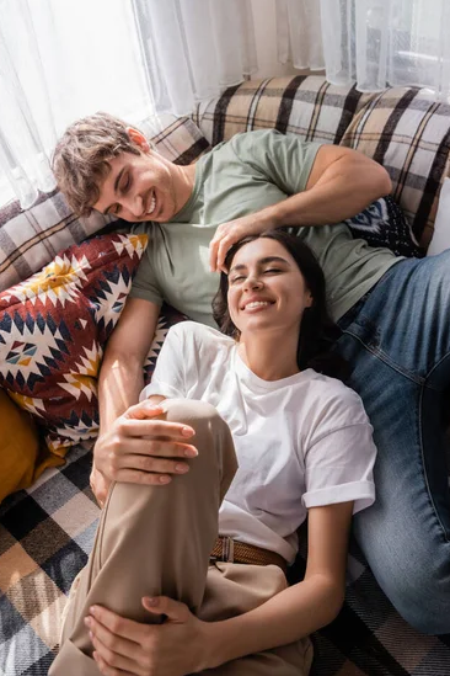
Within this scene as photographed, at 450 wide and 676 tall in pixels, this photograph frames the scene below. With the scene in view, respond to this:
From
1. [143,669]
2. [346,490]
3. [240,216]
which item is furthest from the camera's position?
[240,216]

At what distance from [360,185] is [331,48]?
0.54 metres

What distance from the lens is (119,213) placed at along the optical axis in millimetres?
1669

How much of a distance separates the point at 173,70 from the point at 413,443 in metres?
1.35

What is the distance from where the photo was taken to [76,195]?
1.61 metres

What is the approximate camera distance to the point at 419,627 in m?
1.14

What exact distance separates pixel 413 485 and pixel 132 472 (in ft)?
1.89

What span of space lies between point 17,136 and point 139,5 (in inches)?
22.9

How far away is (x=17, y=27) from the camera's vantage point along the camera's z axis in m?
1.51

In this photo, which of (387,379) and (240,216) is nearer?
(387,379)

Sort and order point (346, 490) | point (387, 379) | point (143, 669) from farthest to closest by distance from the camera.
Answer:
point (387, 379) → point (346, 490) → point (143, 669)

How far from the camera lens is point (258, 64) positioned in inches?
86.1

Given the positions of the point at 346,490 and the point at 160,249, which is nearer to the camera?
the point at 346,490

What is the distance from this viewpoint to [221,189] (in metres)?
1.71

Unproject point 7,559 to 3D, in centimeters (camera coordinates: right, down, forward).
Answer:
(-51, 52, 140)

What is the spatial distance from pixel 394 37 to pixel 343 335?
918 millimetres

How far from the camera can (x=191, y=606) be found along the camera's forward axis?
101cm

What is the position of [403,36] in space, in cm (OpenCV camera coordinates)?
(52, -87, 176)

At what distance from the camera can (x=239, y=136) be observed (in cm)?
176

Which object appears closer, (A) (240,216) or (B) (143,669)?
(B) (143,669)

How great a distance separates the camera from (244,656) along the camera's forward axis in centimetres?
103

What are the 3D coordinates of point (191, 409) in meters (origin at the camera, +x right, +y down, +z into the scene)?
(-0.06, 0.13, 1.07)

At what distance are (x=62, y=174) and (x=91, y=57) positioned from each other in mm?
471
